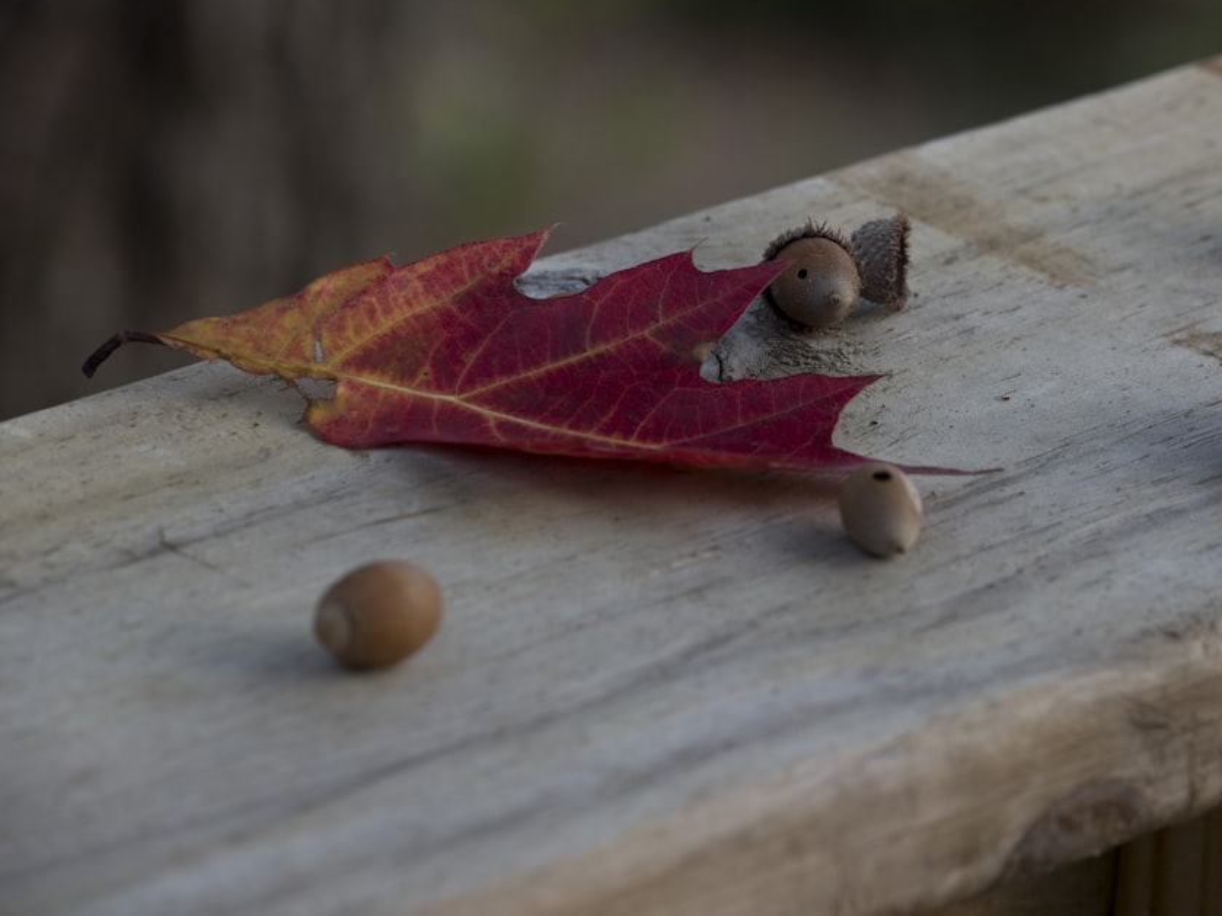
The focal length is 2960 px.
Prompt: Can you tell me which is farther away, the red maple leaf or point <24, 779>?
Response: the red maple leaf

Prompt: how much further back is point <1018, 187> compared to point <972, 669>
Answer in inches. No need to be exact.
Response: 4 inches

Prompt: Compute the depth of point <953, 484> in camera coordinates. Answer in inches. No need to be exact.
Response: 12 inches

